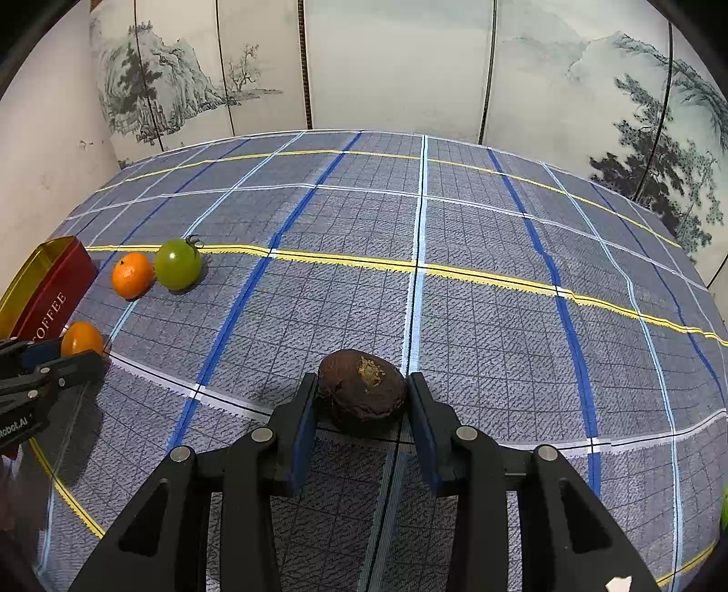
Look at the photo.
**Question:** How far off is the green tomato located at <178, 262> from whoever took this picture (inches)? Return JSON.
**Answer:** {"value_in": 6.0}

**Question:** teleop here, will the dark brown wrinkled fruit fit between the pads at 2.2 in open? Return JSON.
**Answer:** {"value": true}

